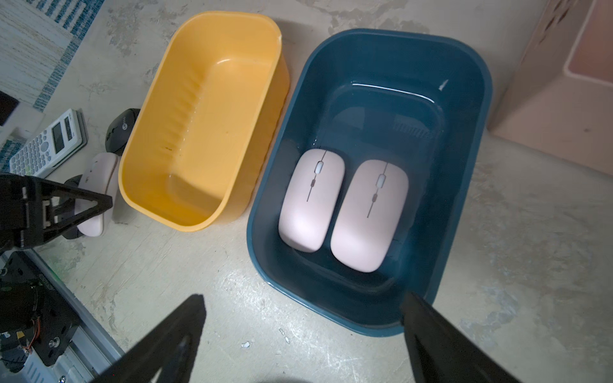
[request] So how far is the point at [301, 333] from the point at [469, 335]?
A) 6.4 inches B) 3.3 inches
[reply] A) 6.4 inches
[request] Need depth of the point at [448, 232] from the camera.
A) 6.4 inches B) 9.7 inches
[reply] A) 6.4 inches
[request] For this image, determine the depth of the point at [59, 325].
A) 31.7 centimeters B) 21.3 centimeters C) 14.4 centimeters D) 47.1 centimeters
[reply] A) 31.7 centimeters
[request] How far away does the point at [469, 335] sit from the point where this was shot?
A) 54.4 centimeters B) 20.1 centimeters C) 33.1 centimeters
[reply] B) 20.1 centimeters
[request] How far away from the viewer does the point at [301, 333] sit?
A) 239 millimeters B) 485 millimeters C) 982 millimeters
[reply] A) 239 millimeters
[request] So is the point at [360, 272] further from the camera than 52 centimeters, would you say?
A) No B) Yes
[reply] A) No
